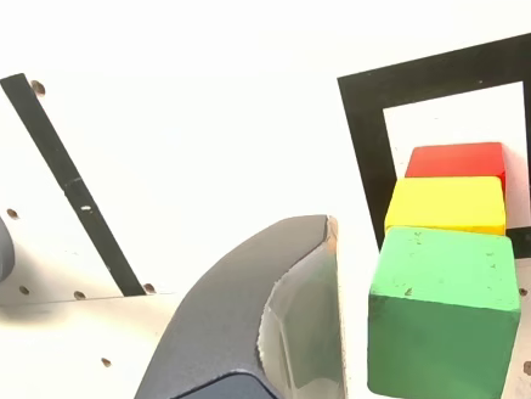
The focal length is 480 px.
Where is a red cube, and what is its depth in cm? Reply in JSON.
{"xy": [459, 162], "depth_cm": 20.2}
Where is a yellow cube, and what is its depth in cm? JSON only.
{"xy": [448, 203], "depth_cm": 16.6}
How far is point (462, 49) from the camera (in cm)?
20.0
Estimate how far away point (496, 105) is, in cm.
20.8
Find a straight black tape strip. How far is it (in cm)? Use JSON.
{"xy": [69, 184], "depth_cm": 29.1}
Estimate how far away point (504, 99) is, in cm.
20.6
